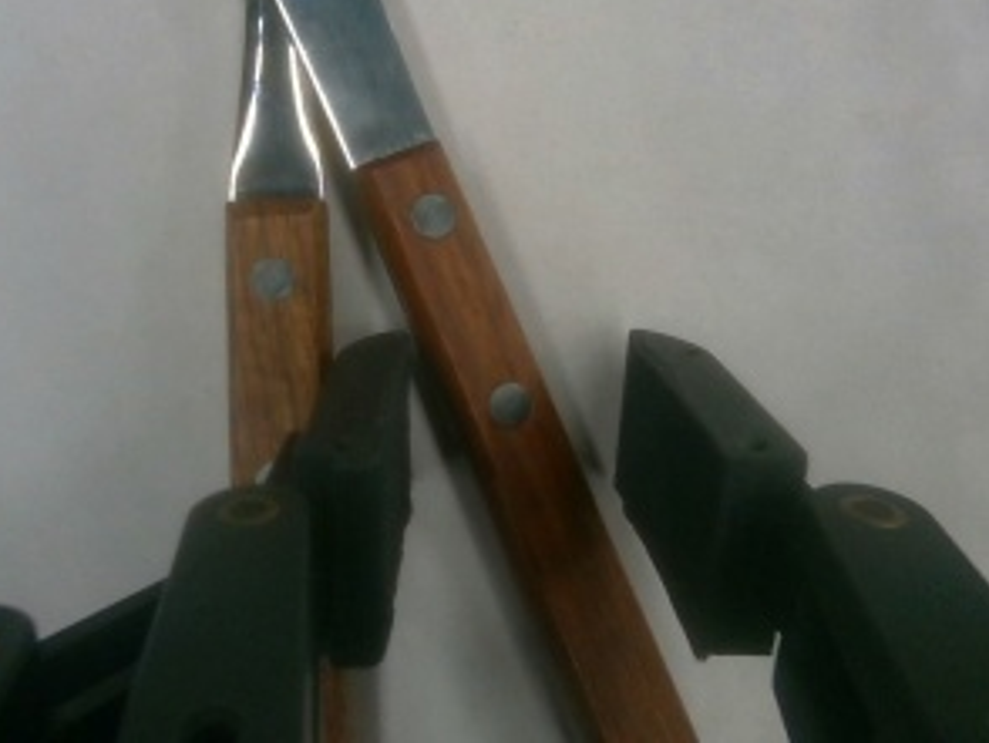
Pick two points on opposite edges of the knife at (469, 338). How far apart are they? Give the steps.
Physical size ≈ 1.4 cm
Edge pixels: (424, 358), (517, 318)
Apparent size = √((517 − 424)² + (358 − 318)²) = 101 px
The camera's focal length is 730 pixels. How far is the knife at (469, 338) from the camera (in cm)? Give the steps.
Distance from the camera = focal length × physical size ÷ apparent size = 730 × 1.4 ÷ 101 = 10.1 cm
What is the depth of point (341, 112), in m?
0.097
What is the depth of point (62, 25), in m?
0.104
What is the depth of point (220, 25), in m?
0.105
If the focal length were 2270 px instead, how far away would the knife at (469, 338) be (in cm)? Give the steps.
Distance from the camera = focal length × physical size ÷ apparent size = 2270 × 1.4 ÷ 101 = 31.5 cm
